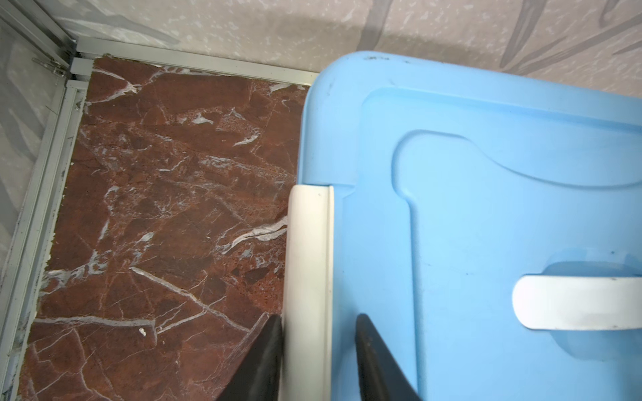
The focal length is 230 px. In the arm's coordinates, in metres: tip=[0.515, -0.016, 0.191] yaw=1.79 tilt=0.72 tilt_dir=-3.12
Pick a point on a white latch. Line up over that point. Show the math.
White latch: pixel (309, 260)
Spot straight below the gripper: (318, 329)
Error right in the image ≈ -0.005 m
Error up in the image ≈ 0.026 m
Image right, in the arm's axes = (cos(yaw), sin(yaw)) = (cos(1.79), sin(1.79)) = (-0.217, 0.976)
Image up, in the arm's axes = (-sin(yaw), cos(yaw)) = (-0.976, -0.217)
Move = error right · image right + error up · image up = -0.005 · (-0.217, 0.976) + 0.026 · (-0.976, -0.217) = (-0.024, -0.011) m
Goal = tip + move = (0.515, -0.016) + (-0.024, -0.011) = (0.491, -0.027) m
Distance to move = √((-0.024)² + (-0.011)²) = 0.026 m
Lined up before moving (within 0.02 m)? 0.026 ≥ 0.02, so no
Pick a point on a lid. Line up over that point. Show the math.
Lid: pixel (486, 208)
Spot straight below the gripper: (318, 329)
Error right in the image ≈ 0.089 m
Error up in the image ≈ 0.050 m
Image right, in the arm's axes = (cos(yaw), sin(yaw)) = (cos(1.79), sin(1.79)) = (-0.217, 0.976)
Image up, in the arm's axes = (-sin(yaw), cos(yaw)) = (-0.976, -0.217)
Move = error right · image right + error up · image up = 0.089 · (-0.217, 0.976) + 0.050 · (-0.976, -0.217) = (-0.068, 0.076) m
Goal = tip + move = (0.515, -0.016) + (-0.068, 0.076) = (0.447, 0.060) m
Distance to move = √((-0.068)² + 0.076²) = 0.102 m
Lined up before moving (within 0.02 m)? 0.102 ≥ 0.02, so no
